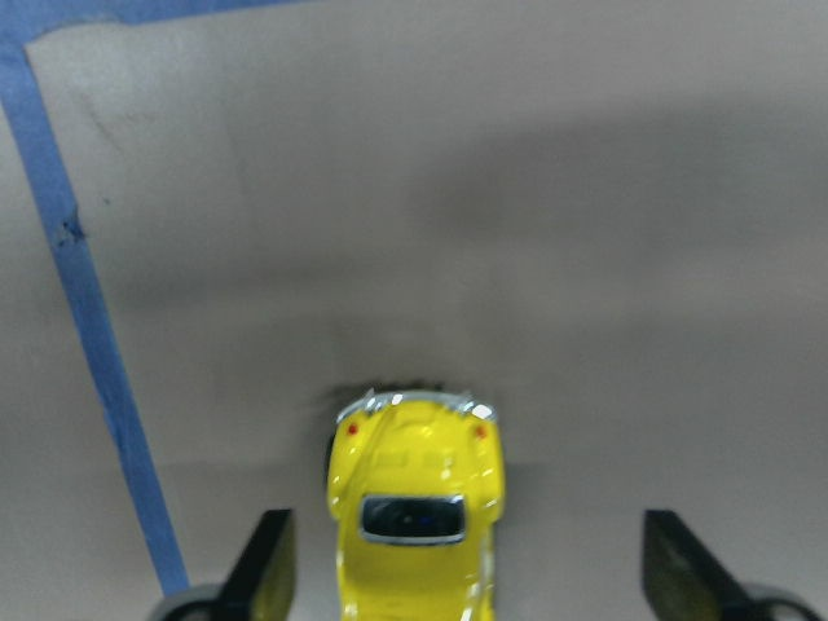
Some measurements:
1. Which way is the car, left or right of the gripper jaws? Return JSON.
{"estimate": "left"}
